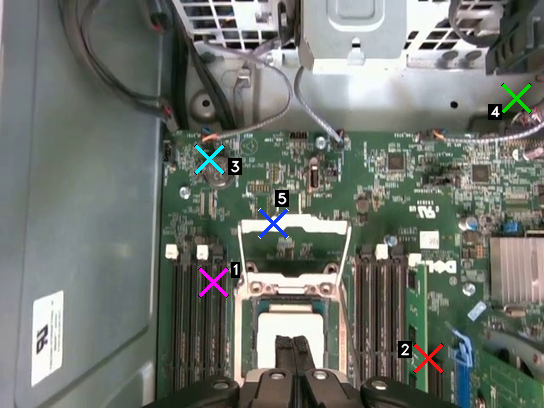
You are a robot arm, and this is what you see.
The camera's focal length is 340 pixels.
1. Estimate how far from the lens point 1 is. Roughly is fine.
Roughly 23 centimeters
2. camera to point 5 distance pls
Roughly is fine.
Roughly 23 centimeters
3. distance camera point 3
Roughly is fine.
Roughly 23 centimeters
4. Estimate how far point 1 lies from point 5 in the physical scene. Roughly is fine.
Roughly 6 centimeters
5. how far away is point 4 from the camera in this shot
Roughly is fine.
Roughly 25 centimeters
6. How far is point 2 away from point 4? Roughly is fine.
Roughly 20 centimeters
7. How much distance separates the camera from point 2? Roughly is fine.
Roughly 22 centimeters
